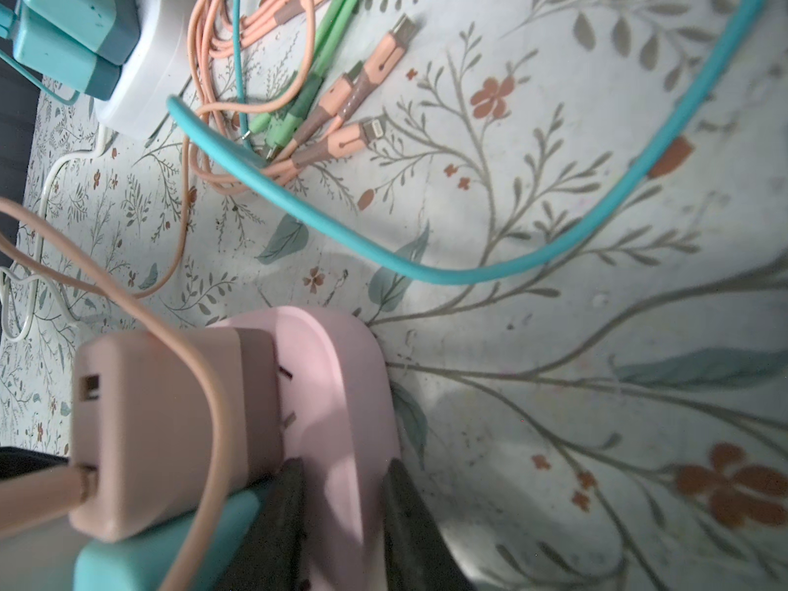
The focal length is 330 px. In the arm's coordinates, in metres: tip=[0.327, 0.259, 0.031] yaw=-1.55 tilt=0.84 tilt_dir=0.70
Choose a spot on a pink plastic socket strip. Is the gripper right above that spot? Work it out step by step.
Pink plastic socket strip: at (334, 389)
Where the gripper would land: (341, 477)
Gap right in the image ~ -0.001 m
Gap up in the image ~ 0.023 m
Image right, in the arm's axes = (cos(yaw), sin(yaw)) = (cos(-1.55), sin(-1.55)) = (0.021, -1.000)
Image up, in the arm's axes = (-sin(yaw), cos(yaw)) = (1.000, 0.021)
Move = gap right * image right + gap up * image up = -0.001 * (0.021, -1.000) + 0.023 * (1.000, 0.021) = (0.023, 0.001) m
Goal = tip + move = (0.327, 0.259) + (0.023, 0.001) = (0.350, 0.260) m
Length of the move = sqrt(0.023**2 + 0.001**2) = 0.023 m
Lined up (within 0.02 m)? 0.023 >= 0.02, so no
